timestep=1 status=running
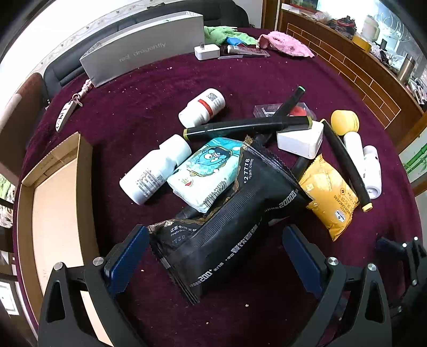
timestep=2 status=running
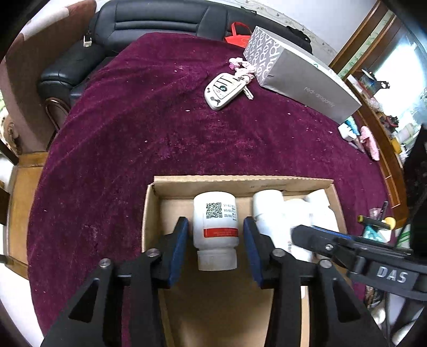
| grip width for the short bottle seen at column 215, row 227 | 3.1cm |
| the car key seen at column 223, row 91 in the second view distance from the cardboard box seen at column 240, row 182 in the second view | 14.7cm |
